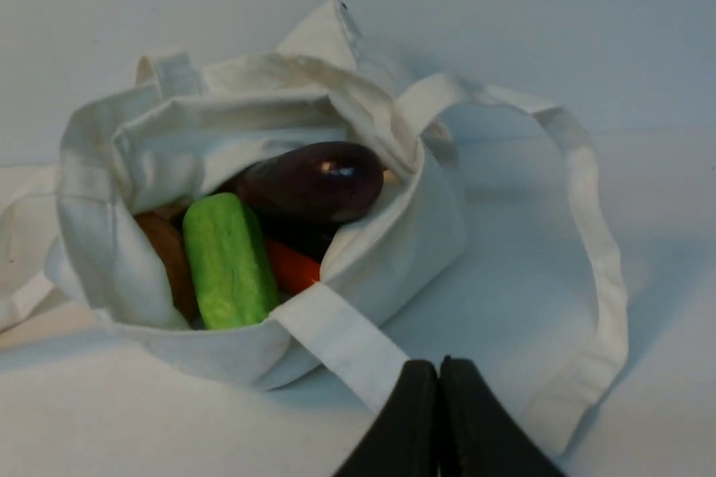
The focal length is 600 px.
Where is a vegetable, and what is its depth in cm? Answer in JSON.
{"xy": [223, 239], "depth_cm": 34.4}
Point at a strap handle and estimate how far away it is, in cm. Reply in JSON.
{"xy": [574, 389], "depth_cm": 31.0}
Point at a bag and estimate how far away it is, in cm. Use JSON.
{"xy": [158, 141], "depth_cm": 38.1}
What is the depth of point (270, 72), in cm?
37.1
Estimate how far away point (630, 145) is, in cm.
54.2
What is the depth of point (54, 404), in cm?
33.9
